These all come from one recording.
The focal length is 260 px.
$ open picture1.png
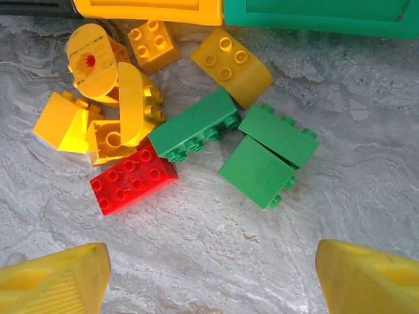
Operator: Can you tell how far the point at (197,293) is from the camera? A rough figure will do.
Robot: 197 mm
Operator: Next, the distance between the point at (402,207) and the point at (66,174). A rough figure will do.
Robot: 270 mm
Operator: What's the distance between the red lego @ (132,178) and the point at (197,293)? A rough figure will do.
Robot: 102 mm
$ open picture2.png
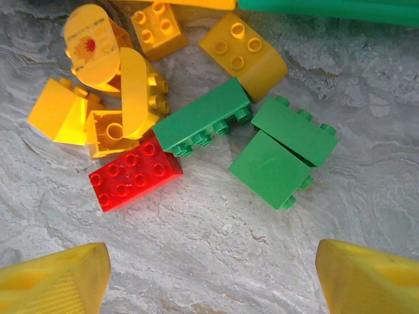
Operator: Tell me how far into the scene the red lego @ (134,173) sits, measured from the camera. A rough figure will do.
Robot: 184 mm
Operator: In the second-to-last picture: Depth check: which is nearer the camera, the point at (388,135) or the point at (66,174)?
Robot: The point at (388,135)
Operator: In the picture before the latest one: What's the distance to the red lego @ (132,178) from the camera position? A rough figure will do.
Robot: 198 mm
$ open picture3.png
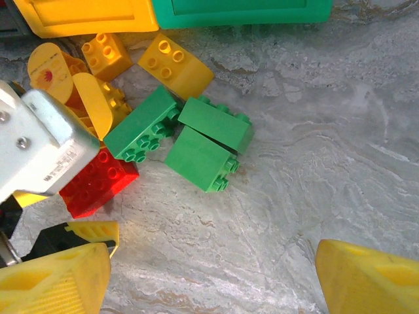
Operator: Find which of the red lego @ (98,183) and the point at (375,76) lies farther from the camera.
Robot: The red lego @ (98,183)
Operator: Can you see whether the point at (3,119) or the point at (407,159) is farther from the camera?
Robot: The point at (407,159)
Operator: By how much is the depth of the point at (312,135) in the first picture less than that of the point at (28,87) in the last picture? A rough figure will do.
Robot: 106 mm
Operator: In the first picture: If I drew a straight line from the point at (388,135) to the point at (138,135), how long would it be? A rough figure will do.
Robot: 175 mm
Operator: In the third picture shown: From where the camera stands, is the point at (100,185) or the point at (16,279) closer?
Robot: The point at (16,279)
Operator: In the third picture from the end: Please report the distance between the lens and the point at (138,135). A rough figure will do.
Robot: 187 mm
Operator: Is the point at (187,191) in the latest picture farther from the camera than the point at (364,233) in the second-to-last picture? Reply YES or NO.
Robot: YES
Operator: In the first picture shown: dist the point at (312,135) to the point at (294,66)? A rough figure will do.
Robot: 64 mm
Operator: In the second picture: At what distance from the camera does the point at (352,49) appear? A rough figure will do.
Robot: 173 mm
